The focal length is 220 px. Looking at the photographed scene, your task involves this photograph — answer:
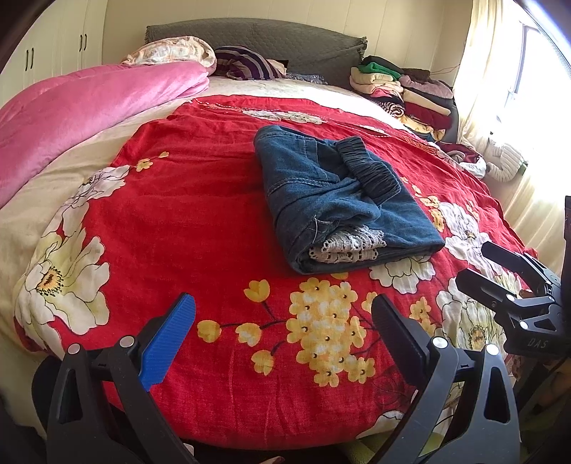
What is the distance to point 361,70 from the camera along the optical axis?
57.04 inches

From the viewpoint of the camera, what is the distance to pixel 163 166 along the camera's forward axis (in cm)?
24.5

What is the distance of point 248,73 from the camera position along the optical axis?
1.145m

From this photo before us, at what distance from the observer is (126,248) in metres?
0.152

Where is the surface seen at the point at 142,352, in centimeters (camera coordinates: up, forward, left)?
(-4.3, 6.0, 5.3)

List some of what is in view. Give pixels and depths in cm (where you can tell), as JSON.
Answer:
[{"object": "red flowered bedspread", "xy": [178, 221], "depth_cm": 18.3}, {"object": "curtained window", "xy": [511, 69]}, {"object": "pink quilt", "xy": [81, 110]}]

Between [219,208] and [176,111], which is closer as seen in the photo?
[219,208]

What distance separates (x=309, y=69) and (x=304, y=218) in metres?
2.081

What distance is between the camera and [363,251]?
175mm

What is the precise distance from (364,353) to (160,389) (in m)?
0.145

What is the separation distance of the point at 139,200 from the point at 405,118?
1.869m

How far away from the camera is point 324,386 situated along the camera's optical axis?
0.122 m

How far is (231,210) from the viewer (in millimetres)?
205

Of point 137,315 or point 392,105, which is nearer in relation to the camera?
point 137,315

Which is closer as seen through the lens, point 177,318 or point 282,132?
point 177,318

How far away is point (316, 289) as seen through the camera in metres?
0.165

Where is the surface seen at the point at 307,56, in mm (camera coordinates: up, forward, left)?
(1625, 1486, -212)

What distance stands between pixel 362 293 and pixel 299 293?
55 millimetres
